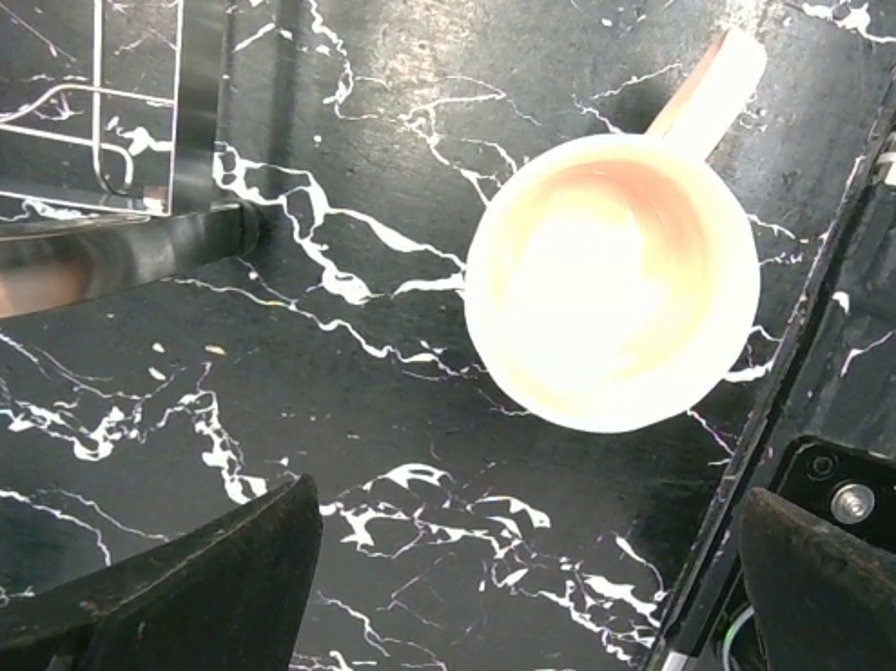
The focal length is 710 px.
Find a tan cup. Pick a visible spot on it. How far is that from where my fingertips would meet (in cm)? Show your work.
Where the fingertips would meet: at (525, 505), depth ≈ 14.9 cm
Tan cup: at (613, 282), depth ≈ 29.6 cm
Ahead = object depth − fingertip depth = 29.6 − 14.9 = 14.7 cm
Right of the fingertips ≈ 3.5 cm
Down from the fingertips ≈ -7.4 cm
Total distance = √(ahead² + right² + down²) = √(14.7² + 3.5² + (-7.4)²) = 16.8 cm
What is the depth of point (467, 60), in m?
0.268
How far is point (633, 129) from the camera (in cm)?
27.7
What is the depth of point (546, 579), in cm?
34.2
